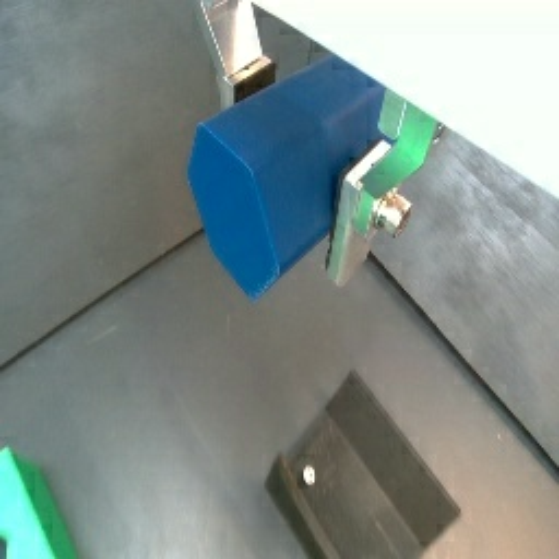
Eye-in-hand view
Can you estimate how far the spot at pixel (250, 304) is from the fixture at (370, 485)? 17.6 centimetres
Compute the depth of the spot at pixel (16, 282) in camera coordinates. 30.4 centimetres
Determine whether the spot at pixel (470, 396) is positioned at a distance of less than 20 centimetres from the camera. no
